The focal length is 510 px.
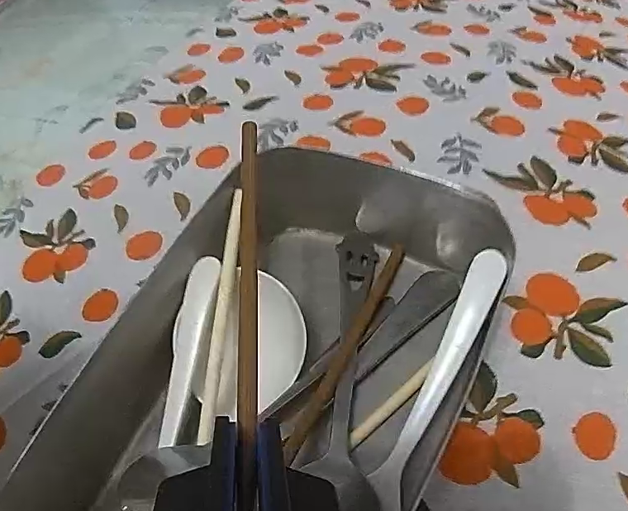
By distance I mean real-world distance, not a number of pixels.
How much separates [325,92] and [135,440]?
0.833ft

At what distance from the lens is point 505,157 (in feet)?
0.935

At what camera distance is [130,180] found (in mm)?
306

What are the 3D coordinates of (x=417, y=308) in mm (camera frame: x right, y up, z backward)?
(46, -23, -223)

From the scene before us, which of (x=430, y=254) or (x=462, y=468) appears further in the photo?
(x=430, y=254)

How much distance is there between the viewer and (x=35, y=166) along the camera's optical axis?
344 mm

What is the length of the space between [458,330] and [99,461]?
0.496 ft

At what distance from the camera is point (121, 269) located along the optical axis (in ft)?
0.856

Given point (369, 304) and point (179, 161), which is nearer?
point (369, 304)

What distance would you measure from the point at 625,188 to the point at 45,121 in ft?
1.436

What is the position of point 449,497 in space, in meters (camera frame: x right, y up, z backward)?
(0.055, -0.090, -0.175)

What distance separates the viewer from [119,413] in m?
0.187

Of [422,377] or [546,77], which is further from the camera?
[546,77]

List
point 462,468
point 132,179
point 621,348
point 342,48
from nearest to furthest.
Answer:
point 462,468 → point 621,348 → point 132,179 → point 342,48

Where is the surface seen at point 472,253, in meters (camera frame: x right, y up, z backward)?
(0.068, 0.002, -0.212)

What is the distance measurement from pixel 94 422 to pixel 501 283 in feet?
0.537

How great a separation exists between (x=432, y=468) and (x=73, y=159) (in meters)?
0.307

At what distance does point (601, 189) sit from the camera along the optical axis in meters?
0.263

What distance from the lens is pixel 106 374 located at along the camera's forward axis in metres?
0.174

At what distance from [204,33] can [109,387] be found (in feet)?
1.155

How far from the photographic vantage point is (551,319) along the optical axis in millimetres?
217

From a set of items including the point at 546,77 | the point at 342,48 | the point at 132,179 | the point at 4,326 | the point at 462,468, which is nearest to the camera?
the point at 462,468

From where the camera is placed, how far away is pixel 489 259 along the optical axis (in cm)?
18.8
